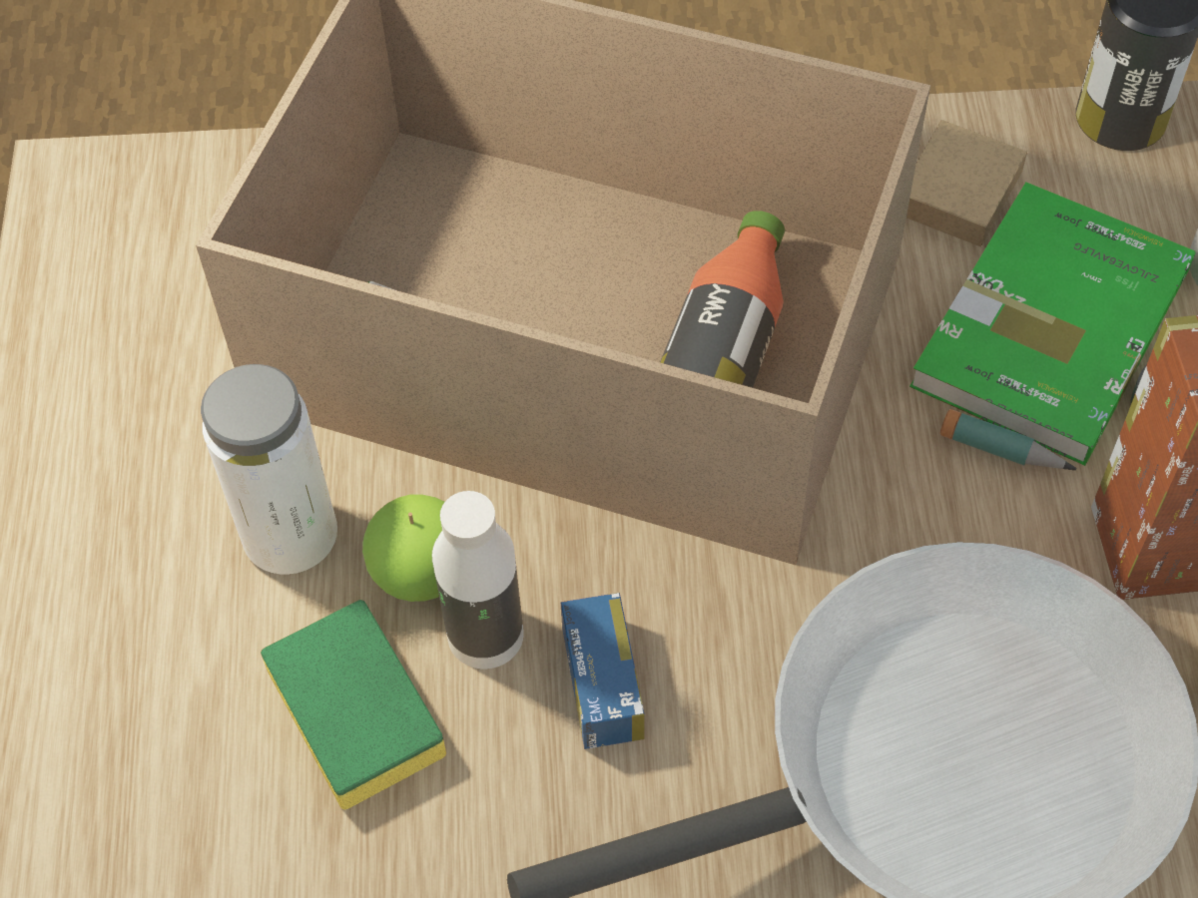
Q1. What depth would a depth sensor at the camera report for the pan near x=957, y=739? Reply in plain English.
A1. In this image, the depth of the pan near x=957, y=739 is roughly 1123 mm.

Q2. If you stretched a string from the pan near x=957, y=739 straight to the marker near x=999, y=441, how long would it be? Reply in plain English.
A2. The marker near x=999, y=441 lies at a distance from the pan near x=957, y=739 of about 206 mm.

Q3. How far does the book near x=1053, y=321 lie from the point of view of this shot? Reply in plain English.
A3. The distance between the lens and the book near x=1053, y=321 is 1263 mm.

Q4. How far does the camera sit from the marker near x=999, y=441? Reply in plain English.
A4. From where the picture was taken, the marker near x=999, y=441 is about 1219 mm away.

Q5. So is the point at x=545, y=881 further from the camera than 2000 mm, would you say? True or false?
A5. False

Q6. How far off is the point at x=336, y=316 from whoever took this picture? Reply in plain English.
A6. The estimated depth of the point at x=336, y=316 from the camera is 1134 mm.

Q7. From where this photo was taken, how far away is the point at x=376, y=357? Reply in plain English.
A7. In this image, the depth of the point at x=376, y=357 is roughly 1157 mm.

